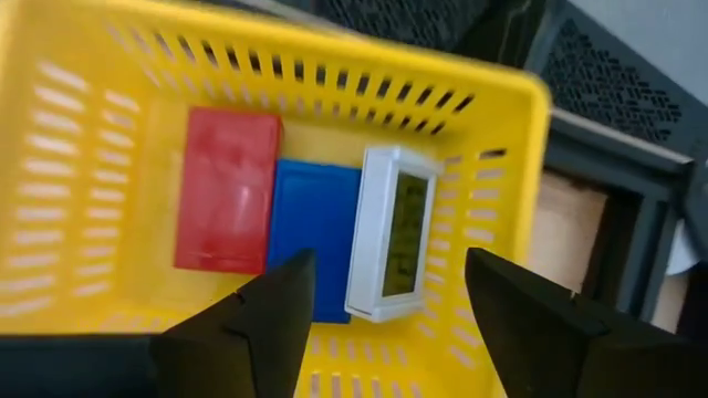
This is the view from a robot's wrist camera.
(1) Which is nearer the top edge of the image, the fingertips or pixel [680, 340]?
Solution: The fingertips are nearer the top of the image than pixel [680, 340].
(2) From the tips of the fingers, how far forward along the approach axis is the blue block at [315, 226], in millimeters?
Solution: It's 29 mm.
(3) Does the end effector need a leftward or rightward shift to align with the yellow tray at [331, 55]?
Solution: The answer is left.
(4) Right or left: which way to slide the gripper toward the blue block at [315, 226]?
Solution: I'd say left.
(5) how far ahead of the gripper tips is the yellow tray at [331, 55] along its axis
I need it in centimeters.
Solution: 1.9 cm from the fingertips.
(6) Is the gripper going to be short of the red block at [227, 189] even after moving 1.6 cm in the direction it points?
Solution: yes
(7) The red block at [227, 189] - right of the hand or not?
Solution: no
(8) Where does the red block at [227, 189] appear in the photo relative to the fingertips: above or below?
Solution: In the photo, the red block at [227, 189] is above the fingertips.
